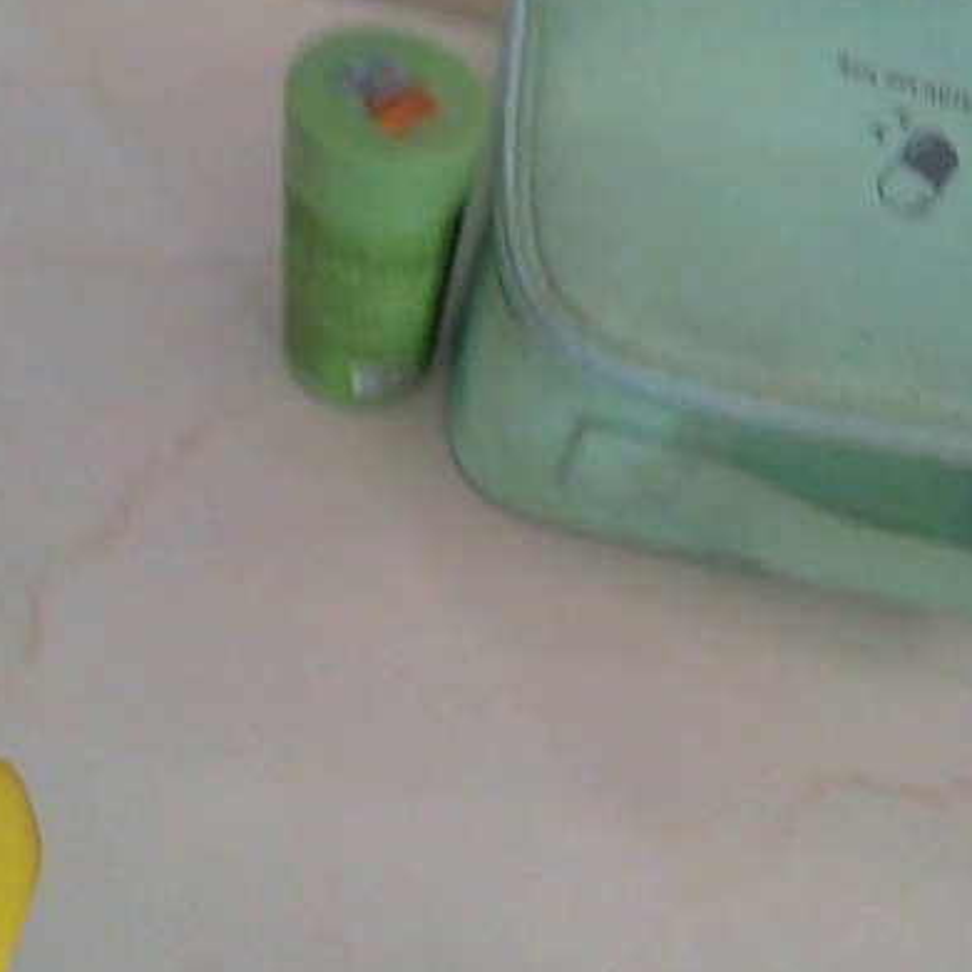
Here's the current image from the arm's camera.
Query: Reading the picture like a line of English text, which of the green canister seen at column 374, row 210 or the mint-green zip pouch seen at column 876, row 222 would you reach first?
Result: the green canister
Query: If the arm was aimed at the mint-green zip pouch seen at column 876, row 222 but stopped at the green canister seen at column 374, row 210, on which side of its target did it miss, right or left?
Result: left
